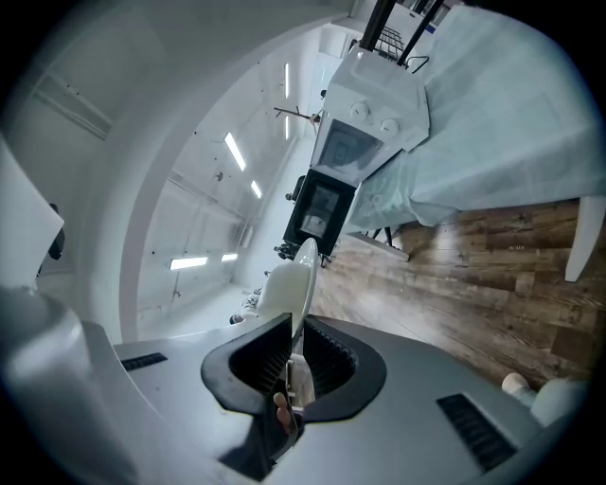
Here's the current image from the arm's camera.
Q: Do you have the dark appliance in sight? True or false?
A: true
